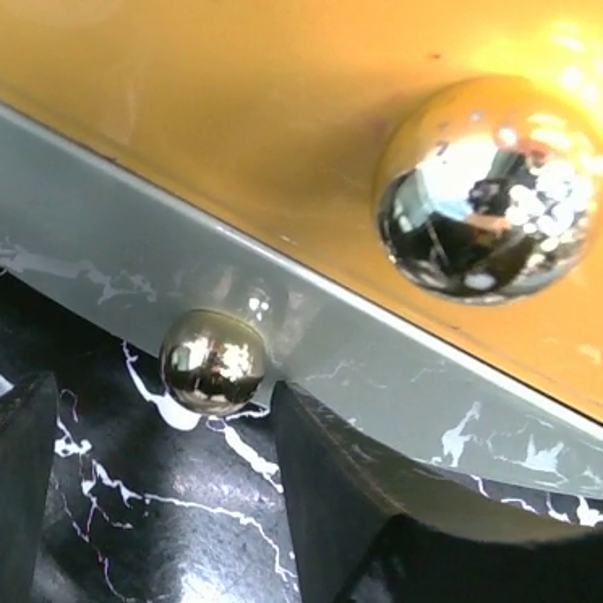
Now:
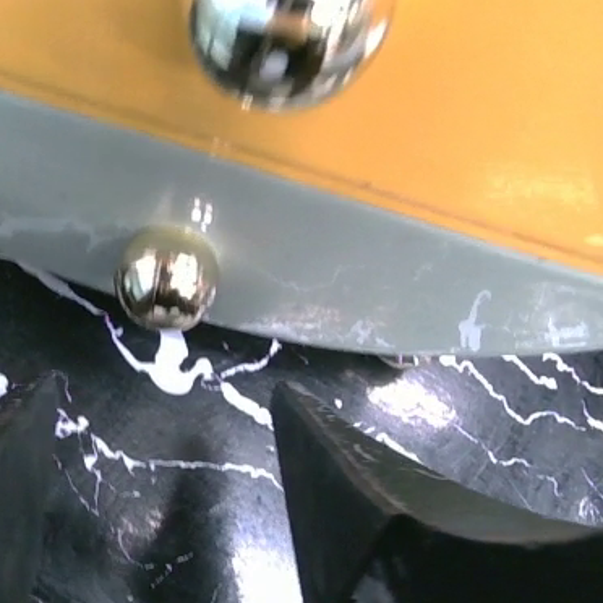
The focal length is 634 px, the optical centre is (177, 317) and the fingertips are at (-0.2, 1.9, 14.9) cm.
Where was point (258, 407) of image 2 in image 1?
[256, 455]
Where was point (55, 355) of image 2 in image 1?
[68, 372]
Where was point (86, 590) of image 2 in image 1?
out of view
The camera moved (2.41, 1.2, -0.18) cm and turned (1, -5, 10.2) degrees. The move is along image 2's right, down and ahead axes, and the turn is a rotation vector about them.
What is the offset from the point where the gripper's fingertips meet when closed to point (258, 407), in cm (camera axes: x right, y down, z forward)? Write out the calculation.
Match in image 1: (256, 455)
Lens distortion: small
With the camera's turn undone = (256, 455) rotated by (-1, 5, -10.2) degrees = (338, 447)
Shift in x = 338 - 258 = 80 px
Pixels from centre = 338 - 177 = 161 px
Depth = (focal length × move right - pixels from centre × move ahead) / shift = (634 × 2.41 - 161 × (-0.18)) / 80 = (1527.94 - (-28.98)) / 80 = 1556.92 / 80 = 19.5 cm
Right of the camera = (x - centre x) × depth / focal length = (258 - 177) × 19.5 / 634 = 2.5 cm
Down from the camera = (y - centre y) × depth / focal length = (407 - 317) × 19.5 / 634 = 2.8 cm
From the fingertips = (right, down, depth) - fingertips = (2.5, 2.8, 19.5) - (-0.2, 1.9, 14.9) = (2.7, 0.9, 4.6) cm
Would closing now pinch that exact spot? no
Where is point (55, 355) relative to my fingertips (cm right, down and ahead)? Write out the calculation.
Match in image 1: (68, 372)
Lens distortion: small
With the camera's turn undone = (68, 372) rotated by (-1, 5, -10.2) degrees = (136, 396)
Shift in x = 136 - 55 = 81 px
Pixels from centre = 136 - 177 = -41 px
Depth = (focal length × move right - pixels from centre × move ahead) / shift = (634 × 2.41 - (-41) × (-0.18)) / 81 = (1527.94 - 7.38) / 81 = 1520.56 / 81 = 18.8 cm
Right of the camera = (x - centre x) × depth / focal length = (55 - 177) × 18.8 / 634 = -3.6 cm
Down from the camera = (y - centre y) × depth / focal length = (355 - 317) × 18.8 / 634 = 1.1 cm
From the fingertips = (right, down, depth) - fingertips = (-3.6, 1.1, 18.8) - (-0.2, 1.9, 14.9) = (-3.4, -0.8, 3.9) cm
Would closing now pinch that exact spot? no
